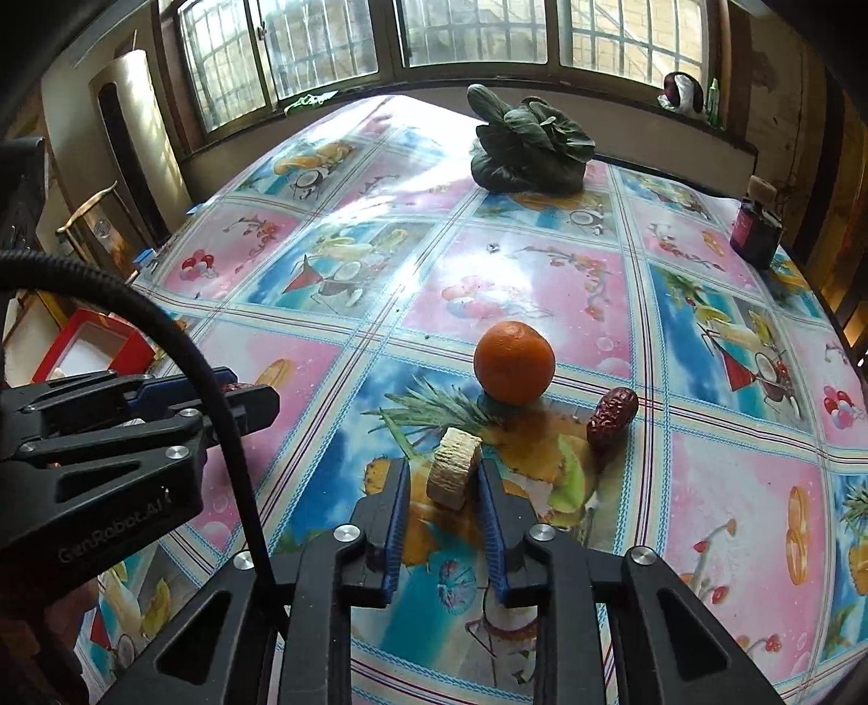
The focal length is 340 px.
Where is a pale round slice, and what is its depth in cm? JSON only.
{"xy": [455, 470], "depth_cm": 10.9}
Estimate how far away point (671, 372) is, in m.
0.149
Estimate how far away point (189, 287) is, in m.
0.260
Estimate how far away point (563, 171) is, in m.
0.282
